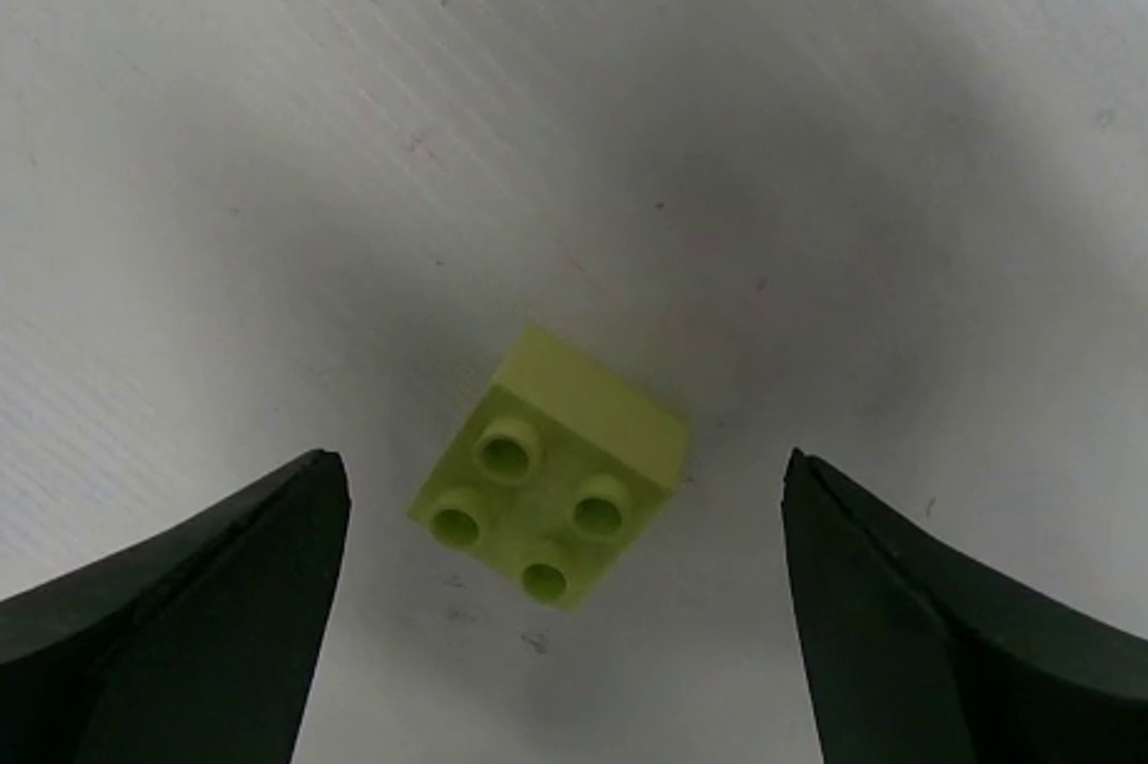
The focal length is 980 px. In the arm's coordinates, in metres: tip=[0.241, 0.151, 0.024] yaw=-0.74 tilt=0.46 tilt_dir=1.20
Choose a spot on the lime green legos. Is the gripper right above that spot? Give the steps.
Lime green legos: at (555, 490)
Where the gripper would land: (563, 475)
Gap right in the image ≈ 0.000 m
Gap up in the image ≈ 0.000 m
Image right, in the arm's axes = (cos(yaw), sin(yaw)) = (cos(-0.74), sin(-0.74)) = (0.738, -0.674)
Image up, in the arm's axes = (-sin(yaw), cos(yaw)) = (0.674, 0.738)
Move = gap right · image right + gap up · image up = 0.000 · (0.738, -0.674) + 0.000 · (0.674, 0.738) = (0.000, 0.000) m
Target = tip + move = (0.241, 0.151) + (0.000, 0.000) = (0.241, 0.151) m
Length of the move = √(0.000² + 0.000²) = 0.000 m
Lined up (within 0.02 m)? 0.000 < 0.02, so yes
